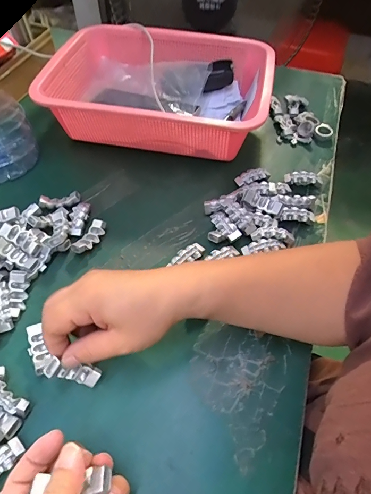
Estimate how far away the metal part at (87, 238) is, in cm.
38.4
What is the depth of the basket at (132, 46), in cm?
49.1
